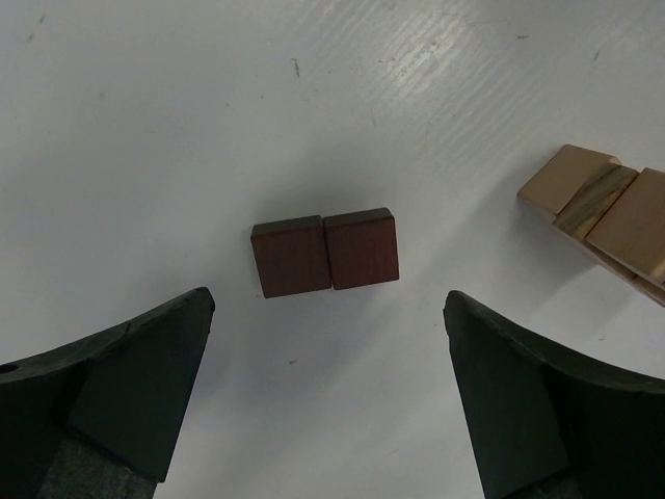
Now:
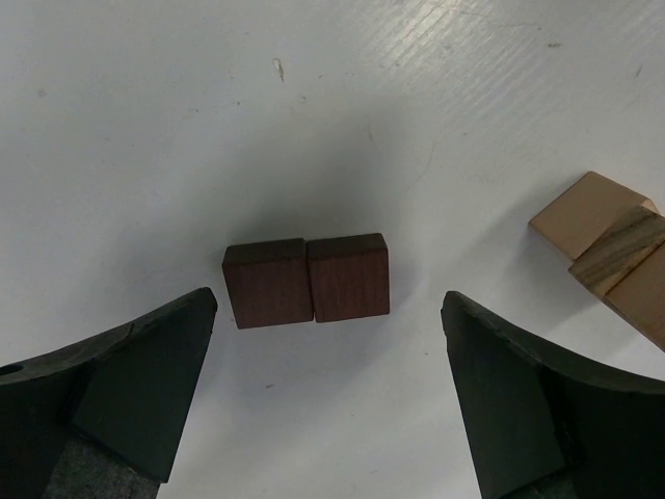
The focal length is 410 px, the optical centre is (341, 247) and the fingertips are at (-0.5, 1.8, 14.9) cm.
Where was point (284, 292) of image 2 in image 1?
[305, 261]
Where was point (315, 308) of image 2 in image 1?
[332, 275]
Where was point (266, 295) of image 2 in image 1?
[289, 264]
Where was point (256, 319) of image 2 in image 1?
[280, 288]
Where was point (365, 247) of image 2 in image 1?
[374, 218]
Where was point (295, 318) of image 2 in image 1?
[315, 286]
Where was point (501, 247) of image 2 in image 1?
[495, 218]
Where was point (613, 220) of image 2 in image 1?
[586, 178]
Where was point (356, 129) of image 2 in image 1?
[362, 115]
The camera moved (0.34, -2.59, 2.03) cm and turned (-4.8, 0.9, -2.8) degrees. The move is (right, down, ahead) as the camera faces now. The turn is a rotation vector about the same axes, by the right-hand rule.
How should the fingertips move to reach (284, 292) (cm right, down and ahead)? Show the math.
Match in image 1: (305, 261)
Lens distortion: small
Corrected for the turn = (305, 261) rotated by (4.8, -0.9, 2.8) degrees = (299, 225)
Shift in y = 225 − 292 = -67 px
Pixels from centre = 225 − 247 = -22 px
Depth = (focal length × move down − pixels from centre × move ahead) / shift = (410 × (-2.59) − (-22) × 2.03) / (-67) = (-1061.9 − (-44.66)) / (-67) = -1017.24 / (-67) = 15.2 cm
Right of the camera = (x − centre x) × depth / focal length = (284 − 341) × 15.2 / 410 = -2.1 cm
Down from the camera = (y − centre y) × depth / focal length = (292 − 247) × 15.2 / 410 = 1.7 cm
Offset = (right, down, depth) − fingertips = (-2.1, 1.7, 15.2) − (-0.5, 1.8, 14.9) = (-1.6, -0.1, 0.3) cm
Is that point where the fingertips would close? yes
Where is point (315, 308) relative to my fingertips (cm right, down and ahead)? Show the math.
Match in image 1: (332, 275)
Lens distortion: small
Corrected for the turn = (332, 275) rotated by (4.8, -0.9, 2.8) degrees = (325, 240)
Shift in y = 240 − 308 = -68 px
Pixels from centre = 240 − 247 = -7 px
Depth = (focal length × move down − pixels from centre × move ahead) / shift = (410 × (-2.59) − (-7) × 2.03) / (-68) = (-1061.9 − (-14.21)) / (-68) = -1047.69 / (-68) = 15.4 cm
Right of the camera = (x − centre x) × depth / focal length = (315 − 341) × 15.4 / 410 = -1.0 cm
Down from the camera = (y − centre y) × depth / focal length = (308 − 247) × 15.4 / 410 = 2.3 cm
Offset = (right, down, depth) − fingertips = (-1.0, 2.3, 15.4) − (-0.5, 1.8, 14.9) = (-0.5, 0.5, 0.5) cm
Is that point where the fingertips would close? yes
